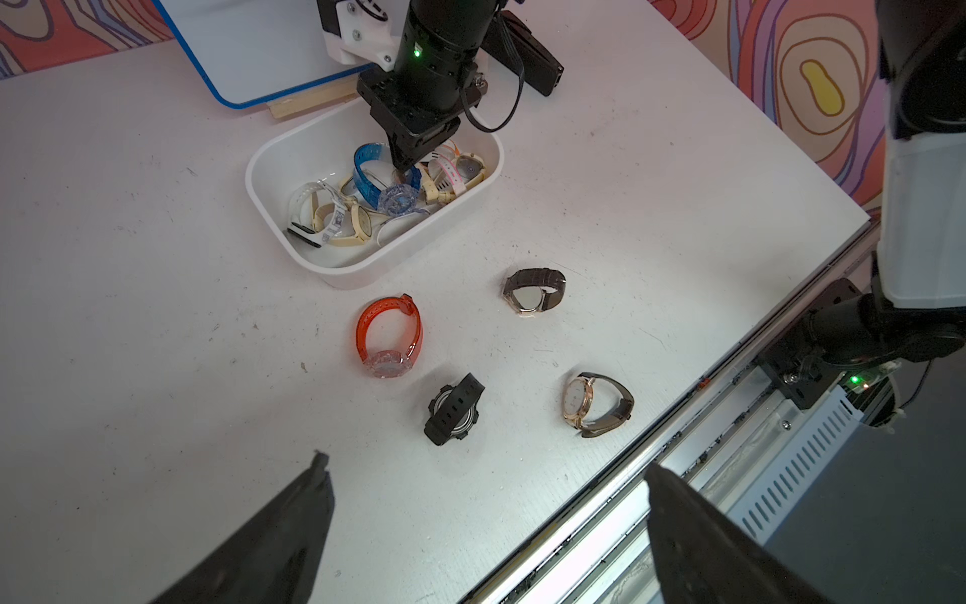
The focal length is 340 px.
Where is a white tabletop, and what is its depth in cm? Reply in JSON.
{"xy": [156, 313], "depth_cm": 32.4}
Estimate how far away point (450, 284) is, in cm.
37.8
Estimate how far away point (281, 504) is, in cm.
7.8
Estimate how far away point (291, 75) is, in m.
0.39
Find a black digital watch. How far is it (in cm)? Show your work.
Position in the image: (453, 408)
Edges: (431, 440), (478, 381)
Size in pixels = sqrt((478 - 431)^2 + (440 - 381)^2) = 75 px
Physical size: about 6.1 cm
Distance = focal length * physical size / size in pixels = 340 * 6.1 / 75 = 27.7 cm
